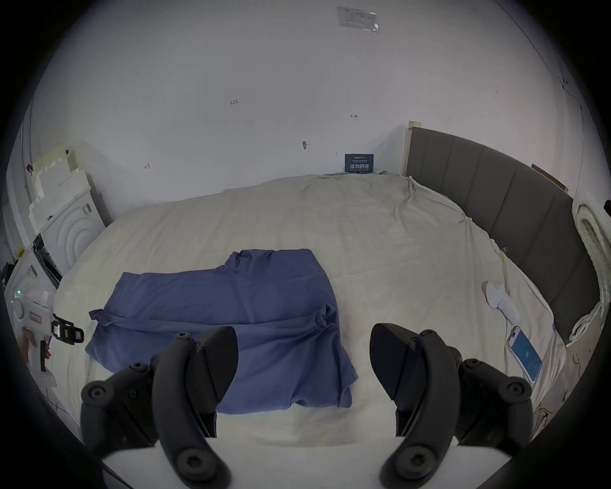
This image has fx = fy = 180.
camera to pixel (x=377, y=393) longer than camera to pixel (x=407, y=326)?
No.
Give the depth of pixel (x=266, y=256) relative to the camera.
40.6 centimetres.
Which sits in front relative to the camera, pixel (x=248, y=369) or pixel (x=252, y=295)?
Pixel (x=248, y=369).
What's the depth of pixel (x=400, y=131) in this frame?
82.4 centimetres.
